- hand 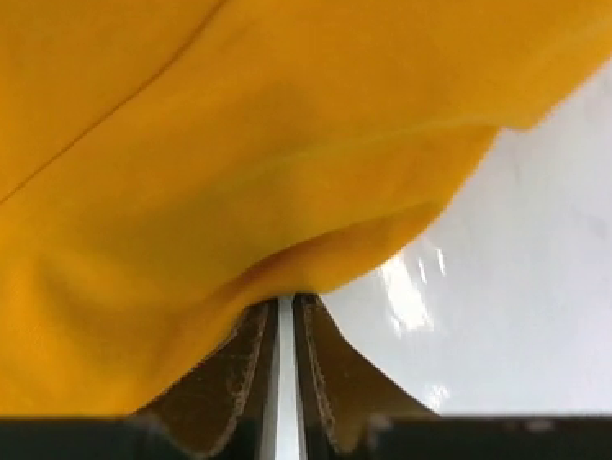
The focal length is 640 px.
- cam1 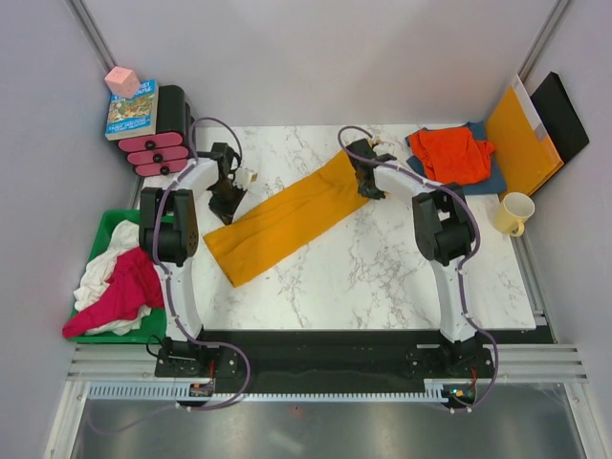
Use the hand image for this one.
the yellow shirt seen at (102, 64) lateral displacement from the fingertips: Left: 3.9 cm
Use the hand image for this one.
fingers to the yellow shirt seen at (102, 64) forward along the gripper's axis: 3.4 cm
